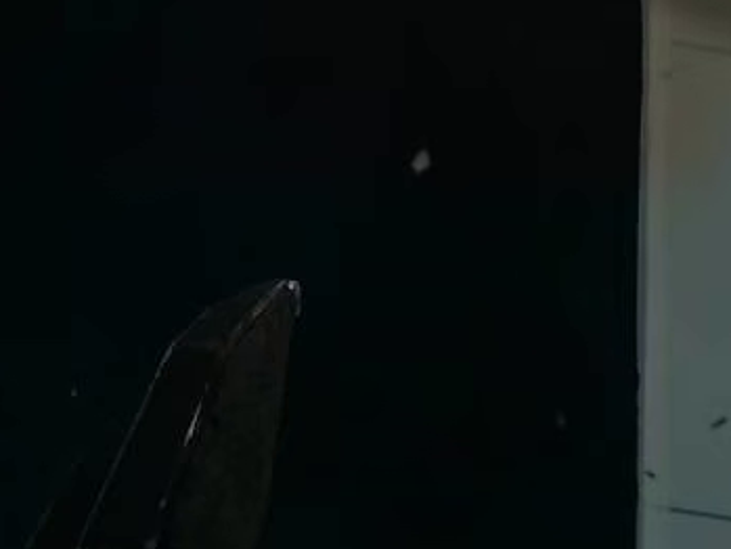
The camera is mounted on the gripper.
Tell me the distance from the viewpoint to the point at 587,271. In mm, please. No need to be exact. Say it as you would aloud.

Eight hundred thirty-five millimetres.

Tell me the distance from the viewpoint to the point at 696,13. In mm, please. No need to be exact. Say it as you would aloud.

Nine hundred seventy-one millimetres.

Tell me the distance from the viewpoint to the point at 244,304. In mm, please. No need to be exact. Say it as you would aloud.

One hundred two millimetres.

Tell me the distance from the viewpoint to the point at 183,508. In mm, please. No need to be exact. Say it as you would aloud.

Seventy-six millimetres.

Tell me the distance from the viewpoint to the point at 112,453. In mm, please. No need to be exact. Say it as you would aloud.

Eighty-seven millimetres.

